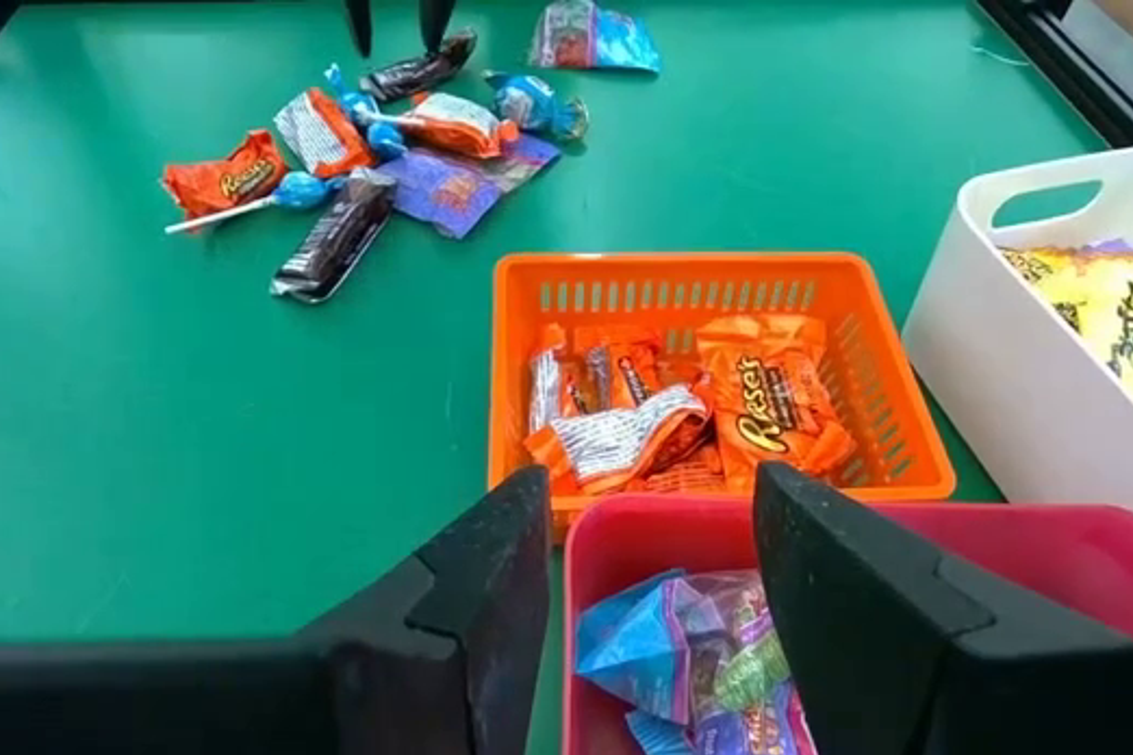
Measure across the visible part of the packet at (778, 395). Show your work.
Real size ~ 4.1 cm
Endpoints: (714, 410), (820, 386)
Apparent size = sqrt((820 - 714)**2 + (410 - 386)**2) = 109 px
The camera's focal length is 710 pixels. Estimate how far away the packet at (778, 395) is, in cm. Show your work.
Depth = focal length * real size / apparent size = 710 * 4.1 / 109 = 26.7 cm
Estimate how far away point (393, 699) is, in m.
0.045
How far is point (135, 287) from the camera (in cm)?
34.2
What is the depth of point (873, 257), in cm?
37.5
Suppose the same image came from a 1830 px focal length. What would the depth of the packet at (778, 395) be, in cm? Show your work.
Depth = focal length * real size / apparent size = 1830 * 4.1 / 109 = 68.8 cm
